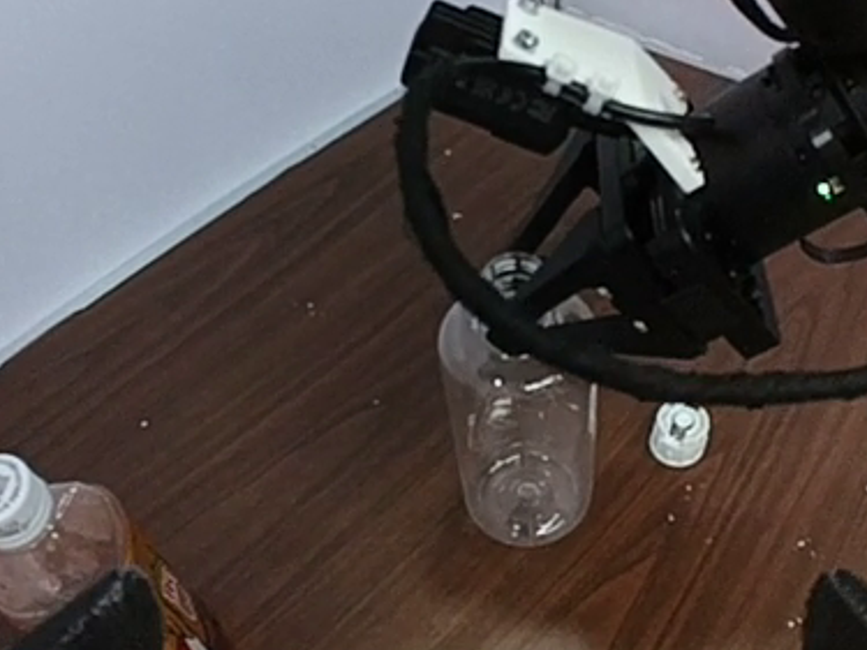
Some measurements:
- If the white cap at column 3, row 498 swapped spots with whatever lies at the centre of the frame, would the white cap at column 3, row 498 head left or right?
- right
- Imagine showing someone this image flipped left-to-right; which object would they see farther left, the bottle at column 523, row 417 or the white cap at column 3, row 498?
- the bottle
